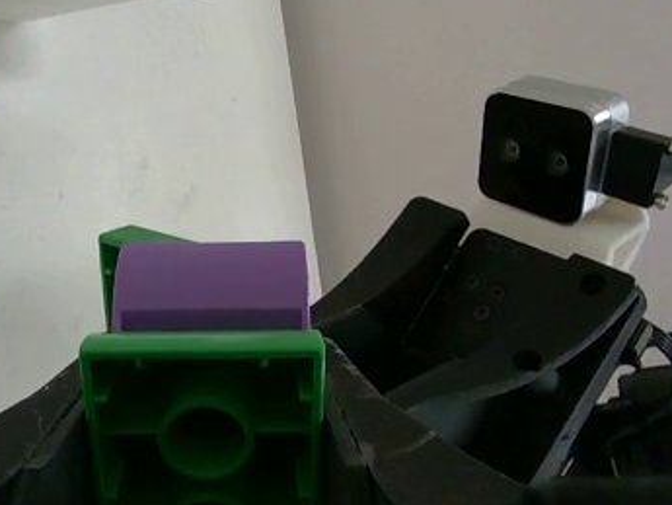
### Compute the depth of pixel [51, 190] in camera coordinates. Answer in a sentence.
From the viewpoint of this photo, pixel [51, 190] is 35cm away.

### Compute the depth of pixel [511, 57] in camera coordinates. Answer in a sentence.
From the viewpoint of this photo, pixel [511, 57] is 76cm away.

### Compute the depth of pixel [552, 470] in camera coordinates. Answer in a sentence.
From the viewpoint of this photo, pixel [552, 470] is 23cm away.

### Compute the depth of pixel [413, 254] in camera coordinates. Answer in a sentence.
From the viewpoint of this photo, pixel [413, 254] is 25cm away.

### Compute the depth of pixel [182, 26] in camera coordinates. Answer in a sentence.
From the viewpoint of this photo, pixel [182, 26] is 52cm away.

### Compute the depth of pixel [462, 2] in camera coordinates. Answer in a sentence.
From the viewpoint of this photo, pixel [462, 2] is 77cm away.

